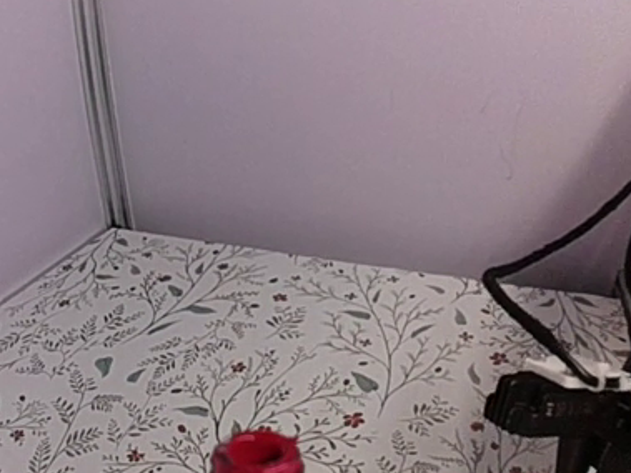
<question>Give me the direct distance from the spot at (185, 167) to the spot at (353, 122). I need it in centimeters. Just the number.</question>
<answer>26</answer>
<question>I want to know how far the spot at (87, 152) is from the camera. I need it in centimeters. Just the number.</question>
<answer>79</answer>
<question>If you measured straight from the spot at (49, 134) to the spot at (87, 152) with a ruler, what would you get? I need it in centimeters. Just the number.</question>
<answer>9</answer>
